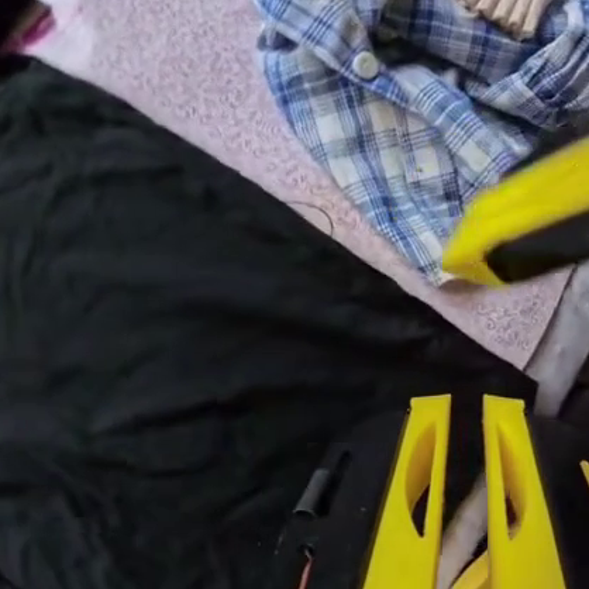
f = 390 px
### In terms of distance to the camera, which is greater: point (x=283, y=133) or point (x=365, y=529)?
point (x=283, y=133)

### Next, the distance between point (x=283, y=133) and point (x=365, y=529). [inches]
8.6

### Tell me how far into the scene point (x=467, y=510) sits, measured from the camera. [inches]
8.4

